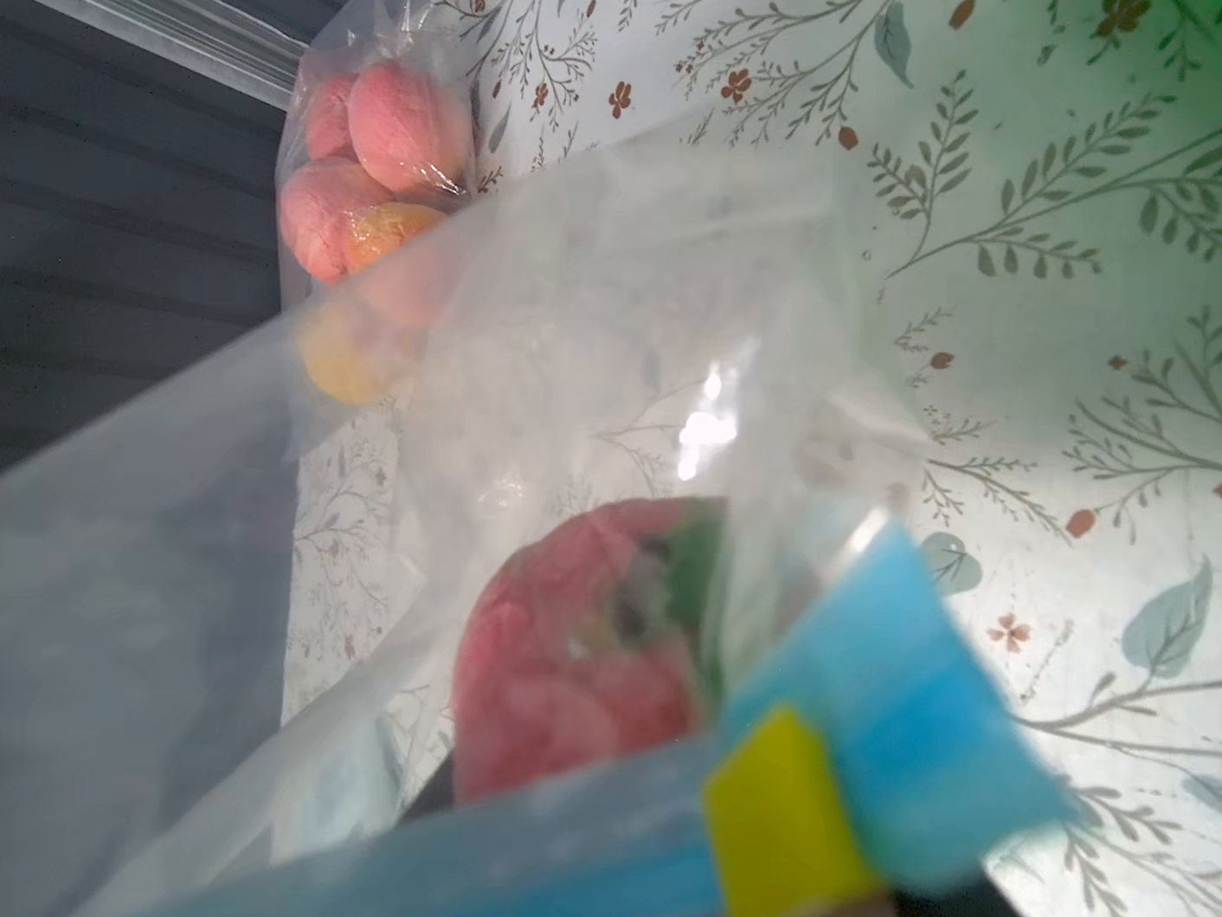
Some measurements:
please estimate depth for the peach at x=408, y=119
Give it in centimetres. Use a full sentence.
The z-distance from the camera to the peach at x=408, y=119 is 33.2 centimetres.

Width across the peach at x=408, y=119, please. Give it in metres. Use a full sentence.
In reality, the peach at x=408, y=119 is 0.068 metres wide.

